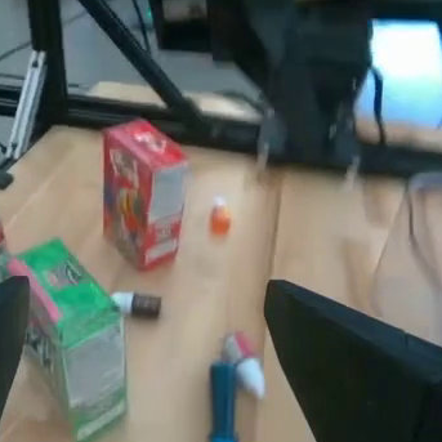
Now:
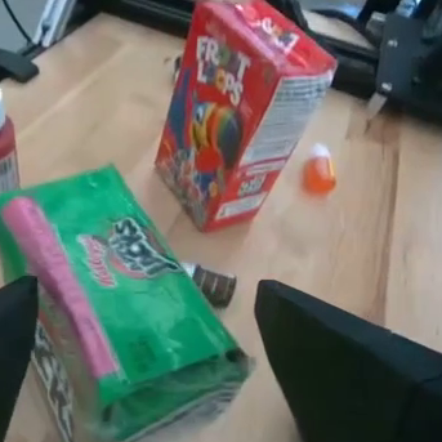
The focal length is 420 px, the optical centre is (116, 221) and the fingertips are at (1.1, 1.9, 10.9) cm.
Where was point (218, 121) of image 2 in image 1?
[131, 198]
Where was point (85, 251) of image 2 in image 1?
[47, 277]
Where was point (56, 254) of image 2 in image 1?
[33, 279]
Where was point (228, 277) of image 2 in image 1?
[155, 298]
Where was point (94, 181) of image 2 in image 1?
[50, 245]
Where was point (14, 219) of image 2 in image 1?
[12, 269]
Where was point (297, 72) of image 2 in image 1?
[164, 166]
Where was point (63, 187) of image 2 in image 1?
[35, 251]
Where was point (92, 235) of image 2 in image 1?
[50, 270]
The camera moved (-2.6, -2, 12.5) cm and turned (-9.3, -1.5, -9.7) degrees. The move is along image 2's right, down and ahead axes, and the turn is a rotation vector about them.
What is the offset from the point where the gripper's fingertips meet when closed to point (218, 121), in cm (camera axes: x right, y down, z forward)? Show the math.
Match in image 1: (131, 198)
Lens distortion: small
Corrected for the turn = (131, 198) rotated by (9.3, 1.5, 9.7) degrees = (152, 133)
Parallax in x = 152 - 218 = -66 px
Pixels from centre = 152 - 116 = 36 px
Depth = (focal length · move right - pixels from centre · move ahead) / parallax = (420 · (-2.6) - 36 · 12.5) / (-66) = (-1092 - 450) / (-66) = -1542 / (-66) = 23.4 cm
Right of the camera = (x - centre x) · depth / focal length = (218 - 116) · 23.4 / 420 = 5.7 cm
Down from the camera = (y - centre y) · depth / focal length = (121 - 221) · 23.4 / 420 = -5.6 cm
Offset = (right, down, depth) - fingertips = (5.7, -5.6, 23.4) - (1.1, 1.9, 10.9) = (4.6, -7.5, 12.5) cm
Between the fingers? no
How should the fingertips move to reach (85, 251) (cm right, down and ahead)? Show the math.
Match in image 1: (47, 277)
Lens distortion: small
Corrected for the turn = (47, 277) rotated by (9.3, 1.5, 9.7) degrees = (56, 197)
Parallax in y = 197 - 251 = -54 px
Pixels from centre = 197 - 221 = -24 px
Depth = (focal length · move down - pixels from centre · move ahead) / parallax = (420 · (-2) - (-24) · 12.5) / (-54) = (-840 - (-300)) / (-54) = -540 / (-54) = 10.0 cm
Right of the camera = (x - centre x) · depth / focal length = (85 - 116) · 10.0 / 420 = -0.7 cm
Down from the camera = (y - centre y) · depth / focal length = (251 - 221) · 10.0 / 420 = 0.7 cm
Offset = (right, down, depth) - fingertips = (-0.7, 0.7, 10.0) - (1.1, 1.9, 10.9) = (-1.8, -1.2, -0.9) cm
Between the fingers? maybe
